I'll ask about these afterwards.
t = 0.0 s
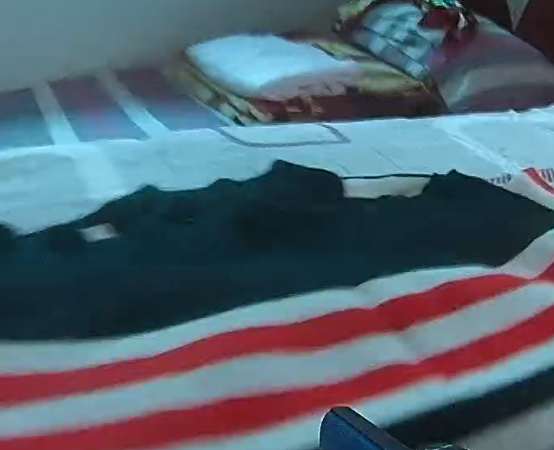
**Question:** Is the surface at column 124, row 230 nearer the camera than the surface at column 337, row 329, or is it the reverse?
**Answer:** the surface at column 337, row 329

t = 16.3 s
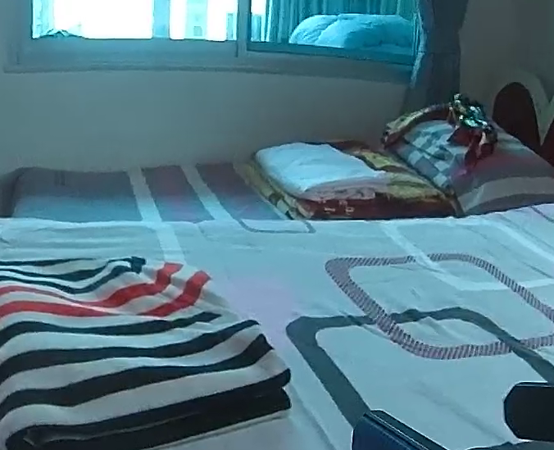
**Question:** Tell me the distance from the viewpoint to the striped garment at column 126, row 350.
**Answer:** 48.5 centimetres

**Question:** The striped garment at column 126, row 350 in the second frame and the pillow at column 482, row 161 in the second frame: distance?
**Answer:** 169.4 centimetres

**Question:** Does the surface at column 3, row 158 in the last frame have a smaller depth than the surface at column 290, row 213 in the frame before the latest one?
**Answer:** no

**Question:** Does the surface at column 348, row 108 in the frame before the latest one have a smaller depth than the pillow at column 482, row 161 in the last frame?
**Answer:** yes

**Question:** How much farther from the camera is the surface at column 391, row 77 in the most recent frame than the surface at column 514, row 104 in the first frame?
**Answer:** 95.5 centimetres

